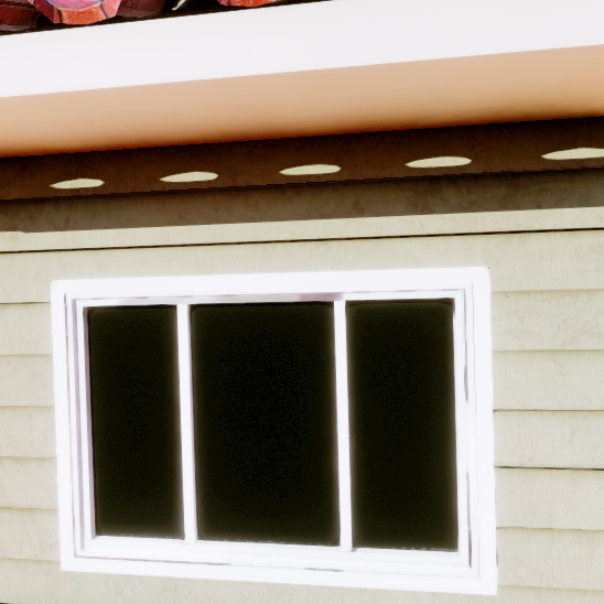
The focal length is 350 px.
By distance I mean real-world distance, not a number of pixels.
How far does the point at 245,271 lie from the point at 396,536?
1.38m

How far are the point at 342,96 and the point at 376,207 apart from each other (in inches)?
18.9

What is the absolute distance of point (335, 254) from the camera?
1549 mm

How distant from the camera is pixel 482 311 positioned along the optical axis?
1481 mm

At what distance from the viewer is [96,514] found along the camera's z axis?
72.0 inches

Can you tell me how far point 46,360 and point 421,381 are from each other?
1.78 metres

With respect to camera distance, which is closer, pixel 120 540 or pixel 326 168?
pixel 326 168

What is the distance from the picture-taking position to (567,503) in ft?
4.93

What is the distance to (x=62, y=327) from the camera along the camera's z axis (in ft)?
5.63

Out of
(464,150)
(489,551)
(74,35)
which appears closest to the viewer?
(74,35)

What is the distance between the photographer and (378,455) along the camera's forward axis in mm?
1640

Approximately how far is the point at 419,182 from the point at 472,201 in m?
0.23

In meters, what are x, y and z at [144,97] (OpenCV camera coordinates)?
(-0.53, -0.70, 1.17)

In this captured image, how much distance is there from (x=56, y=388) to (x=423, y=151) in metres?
2.02

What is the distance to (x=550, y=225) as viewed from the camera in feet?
4.67

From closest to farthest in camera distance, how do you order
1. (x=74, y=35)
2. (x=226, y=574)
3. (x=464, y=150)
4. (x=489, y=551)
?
(x=74, y=35)
(x=464, y=150)
(x=489, y=551)
(x=226, y=574)

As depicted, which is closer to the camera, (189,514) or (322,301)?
(322,301)

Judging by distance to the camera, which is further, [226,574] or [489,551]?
[226,574]

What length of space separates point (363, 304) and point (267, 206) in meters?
0.62

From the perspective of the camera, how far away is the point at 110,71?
110cm

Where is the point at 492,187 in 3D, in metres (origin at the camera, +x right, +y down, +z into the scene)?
(0.81, -0.49, 1.45)

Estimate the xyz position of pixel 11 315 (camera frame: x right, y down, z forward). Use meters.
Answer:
(-1.41, 0.06, 1.76)

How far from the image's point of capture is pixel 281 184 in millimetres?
1557
